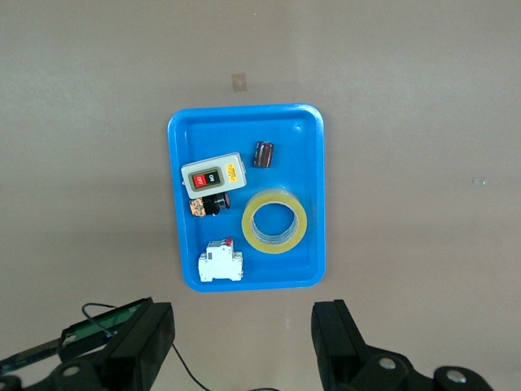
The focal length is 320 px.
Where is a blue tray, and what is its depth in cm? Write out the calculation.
Position in the image: (175, 155)
Edges: (244, 106), (253, 290)
Size in the image = sqrt((253 - 244)^2 + (290 - 106)^2) = 184 px
True size: about 32.9 cm
Distance = focal length * true size / size in the image = 320 * 32.9 / 184 = 57.2 cm
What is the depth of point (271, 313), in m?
0.64
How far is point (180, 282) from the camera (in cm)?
61.8
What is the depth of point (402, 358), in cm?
11.3
